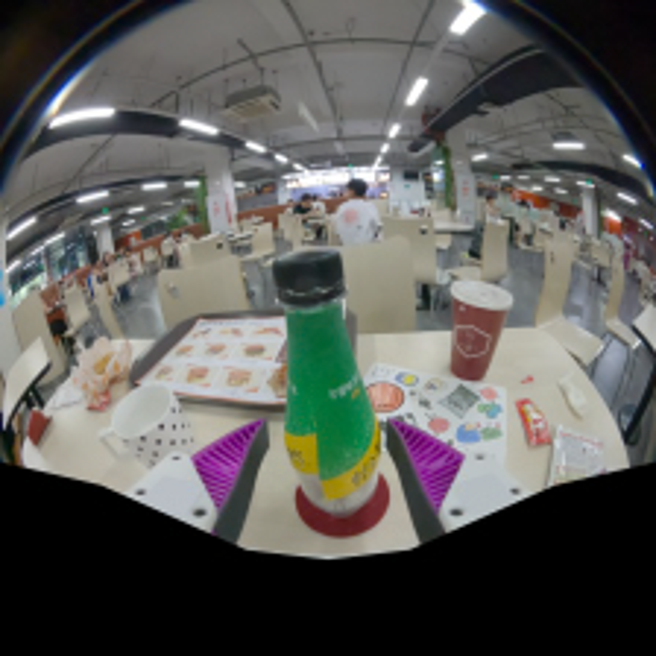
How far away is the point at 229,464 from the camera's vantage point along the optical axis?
93mm

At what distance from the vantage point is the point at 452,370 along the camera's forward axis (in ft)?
1.123

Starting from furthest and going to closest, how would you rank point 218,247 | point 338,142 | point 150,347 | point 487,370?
point 338,142
point 218,247
point 150,347
point 487,370

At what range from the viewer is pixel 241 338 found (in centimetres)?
47.7

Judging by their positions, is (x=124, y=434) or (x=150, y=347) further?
(x=150, y=347)

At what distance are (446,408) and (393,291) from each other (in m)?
0.466

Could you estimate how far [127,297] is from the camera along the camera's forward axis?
393.8 centimetres

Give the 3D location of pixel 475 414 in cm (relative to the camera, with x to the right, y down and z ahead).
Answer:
(18.1, 10.9, 26.6)

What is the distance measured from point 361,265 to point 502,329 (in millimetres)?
452

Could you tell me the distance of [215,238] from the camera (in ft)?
5.657

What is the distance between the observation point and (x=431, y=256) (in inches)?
57.82

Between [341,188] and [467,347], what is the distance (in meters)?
7.564

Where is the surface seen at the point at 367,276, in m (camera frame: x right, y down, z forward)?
(0.103, -0.135, 0.683)

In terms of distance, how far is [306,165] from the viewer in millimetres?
6578

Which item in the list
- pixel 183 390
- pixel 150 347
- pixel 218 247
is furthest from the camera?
pixel 218 247

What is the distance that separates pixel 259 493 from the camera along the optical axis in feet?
0.685

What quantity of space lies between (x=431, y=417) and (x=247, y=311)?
457mm

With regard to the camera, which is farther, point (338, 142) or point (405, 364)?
point (338, 142)

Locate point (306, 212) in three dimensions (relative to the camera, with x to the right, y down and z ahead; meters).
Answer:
(-0.399, -1.933, 4.024)

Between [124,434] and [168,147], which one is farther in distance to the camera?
[168,147]

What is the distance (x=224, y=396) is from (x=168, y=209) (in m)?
8.563

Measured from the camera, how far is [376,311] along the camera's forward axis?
0.709m

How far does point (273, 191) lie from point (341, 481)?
7.991m
